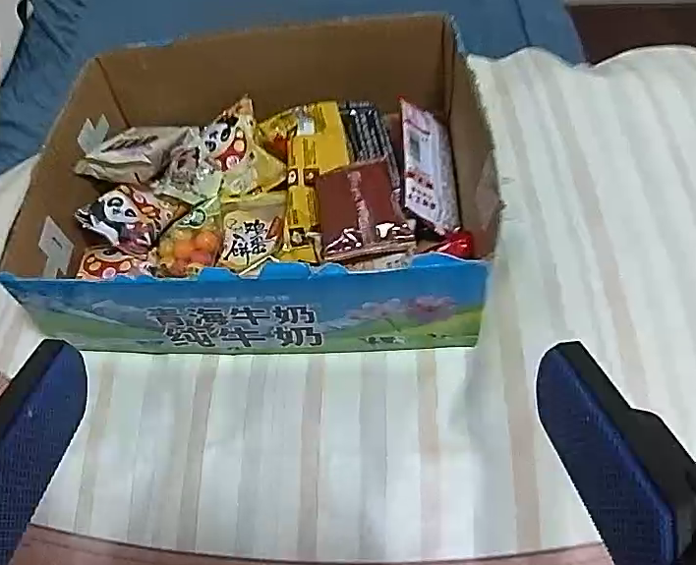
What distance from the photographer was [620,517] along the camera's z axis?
0.08 meters

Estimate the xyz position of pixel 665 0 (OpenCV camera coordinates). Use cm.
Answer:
(99.7, -81.9, 149.8)

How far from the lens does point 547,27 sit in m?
0.80

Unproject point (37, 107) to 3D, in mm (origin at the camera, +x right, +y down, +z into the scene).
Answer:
(-578, -309, 969)

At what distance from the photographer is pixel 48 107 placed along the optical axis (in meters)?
0.96

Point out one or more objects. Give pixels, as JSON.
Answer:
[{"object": "open cardboard milk box", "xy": [256, 324]}]

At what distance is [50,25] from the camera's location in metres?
1.11

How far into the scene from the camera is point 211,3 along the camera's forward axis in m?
1.02

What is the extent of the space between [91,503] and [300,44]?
1.066 ft

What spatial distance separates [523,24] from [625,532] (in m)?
0.89

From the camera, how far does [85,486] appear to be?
318 mm

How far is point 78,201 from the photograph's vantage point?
14.57 inches

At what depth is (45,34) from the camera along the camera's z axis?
1097 millimetres
